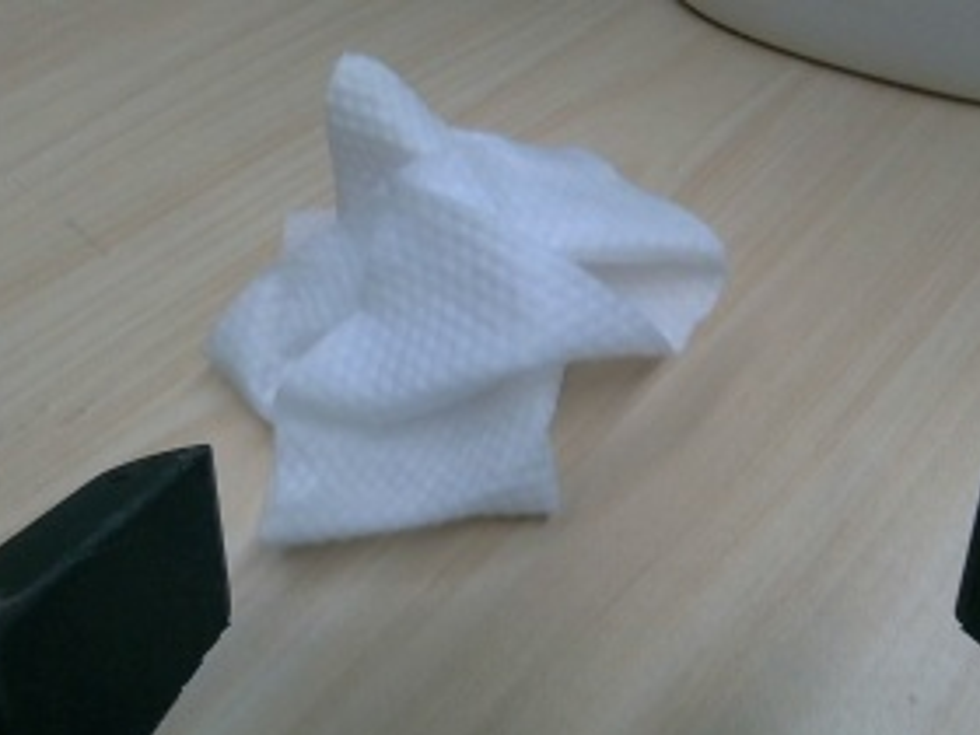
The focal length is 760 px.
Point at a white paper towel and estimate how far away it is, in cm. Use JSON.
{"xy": [495, 267], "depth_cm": 14.0}
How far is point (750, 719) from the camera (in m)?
0.137
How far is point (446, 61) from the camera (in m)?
0.240
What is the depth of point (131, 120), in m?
0.223
